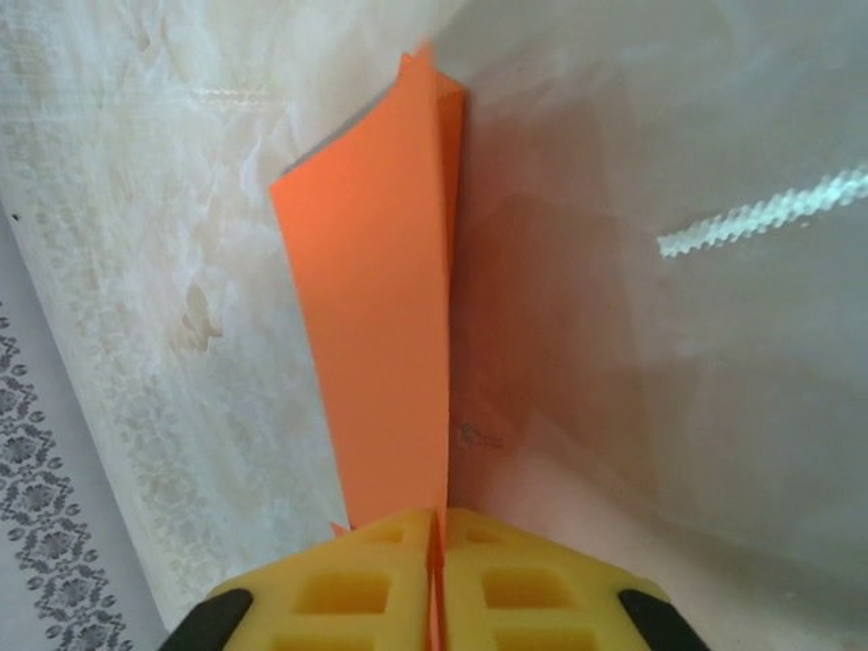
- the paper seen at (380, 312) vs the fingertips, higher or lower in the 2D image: higher
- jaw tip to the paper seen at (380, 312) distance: 5 centimetres
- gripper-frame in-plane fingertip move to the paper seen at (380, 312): left: 1 centimetre, then up: 2 centimetres
